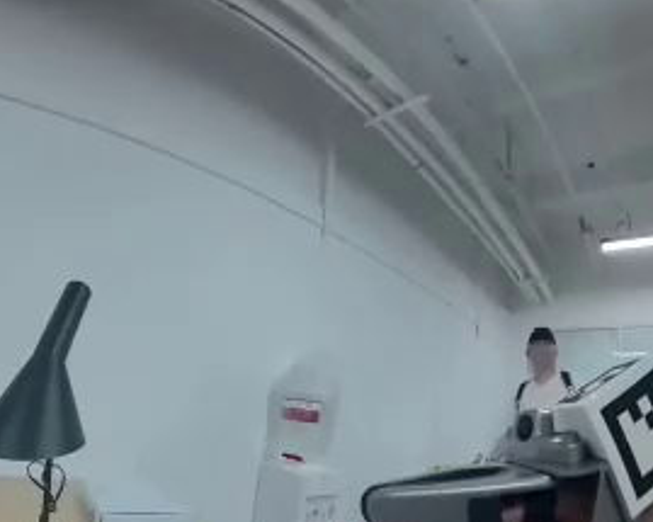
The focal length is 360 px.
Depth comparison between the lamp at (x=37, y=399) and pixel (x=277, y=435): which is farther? Pixel (x=277, y=435), it's more distant.
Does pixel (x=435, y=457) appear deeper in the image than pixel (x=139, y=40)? yes
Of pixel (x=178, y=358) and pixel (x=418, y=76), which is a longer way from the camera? pixel (x=418, y=76)
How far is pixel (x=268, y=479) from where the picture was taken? About 1.44 m.
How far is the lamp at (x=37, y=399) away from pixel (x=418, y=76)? 2.48 m
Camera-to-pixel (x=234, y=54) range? Around 2.03 m.
